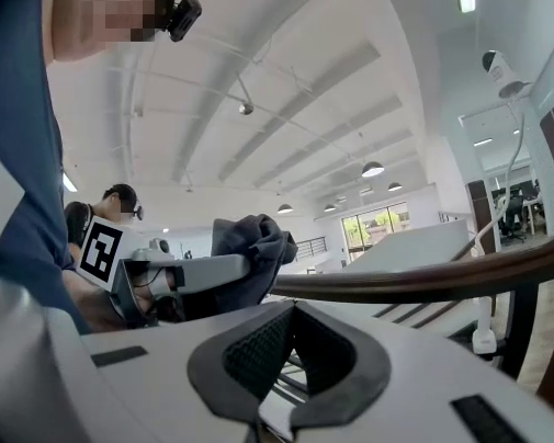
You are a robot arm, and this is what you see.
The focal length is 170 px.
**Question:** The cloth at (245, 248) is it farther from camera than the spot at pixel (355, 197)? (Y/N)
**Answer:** N

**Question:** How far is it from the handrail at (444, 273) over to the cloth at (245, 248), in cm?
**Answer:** approximately 38 centimeters

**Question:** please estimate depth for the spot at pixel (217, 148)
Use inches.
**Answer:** approximately 154 inches

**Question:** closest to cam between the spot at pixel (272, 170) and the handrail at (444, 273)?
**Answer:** the handrail at (444, 273)

